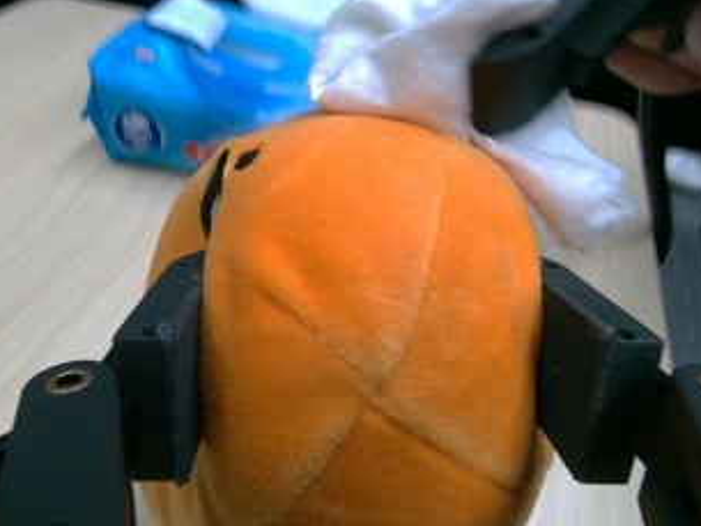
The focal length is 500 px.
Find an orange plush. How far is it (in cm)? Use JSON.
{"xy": [355, 221], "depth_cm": 7.9}
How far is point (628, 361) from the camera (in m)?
0.068
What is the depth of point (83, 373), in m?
0.066
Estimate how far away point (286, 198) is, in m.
0.081
